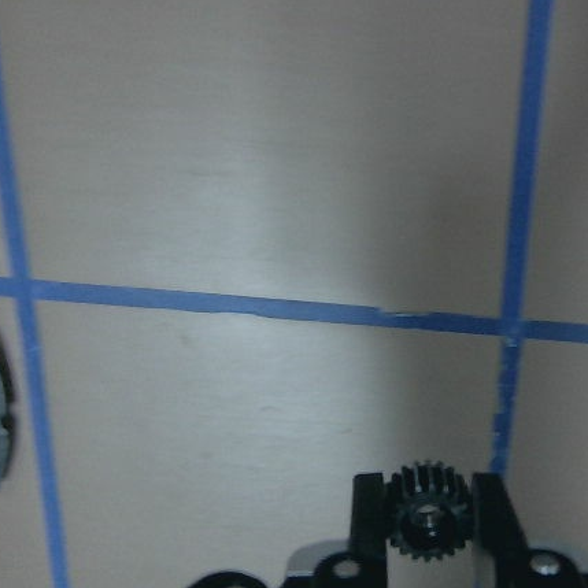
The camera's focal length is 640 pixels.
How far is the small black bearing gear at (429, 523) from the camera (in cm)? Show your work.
Actual size ≈ 2.2 cm
Edges: (429, 462), (429, 559)
Size in pixels = 559 - 462 = 97 px
Depth = focal length × actual size / size in pixels = 640 × 2.2 / 97 = 14.5 cm
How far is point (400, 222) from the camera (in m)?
0.296
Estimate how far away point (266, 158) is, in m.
0.290
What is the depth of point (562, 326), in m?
0.308
